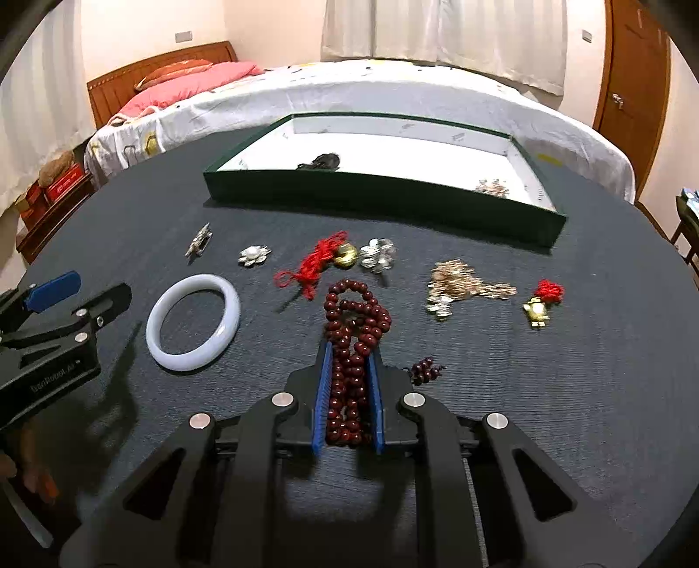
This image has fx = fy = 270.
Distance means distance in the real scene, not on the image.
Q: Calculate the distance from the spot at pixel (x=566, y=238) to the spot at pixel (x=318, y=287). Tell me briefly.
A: Somewhere around 23.5 cm.
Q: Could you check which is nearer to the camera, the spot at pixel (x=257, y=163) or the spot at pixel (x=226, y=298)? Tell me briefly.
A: I'd say the spot at pixel (x=226, y=298).
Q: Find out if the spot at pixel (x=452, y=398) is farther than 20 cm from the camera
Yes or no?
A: no
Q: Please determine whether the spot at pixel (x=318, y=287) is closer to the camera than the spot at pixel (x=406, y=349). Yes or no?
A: no
